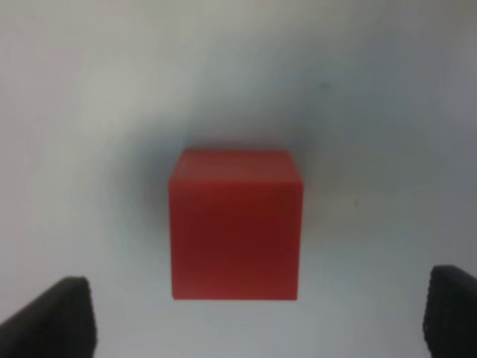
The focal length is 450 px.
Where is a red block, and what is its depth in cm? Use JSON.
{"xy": [235, 201], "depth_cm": 13.2}
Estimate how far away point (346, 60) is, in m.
0.159
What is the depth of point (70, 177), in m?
0.169
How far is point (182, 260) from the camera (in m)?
0.136
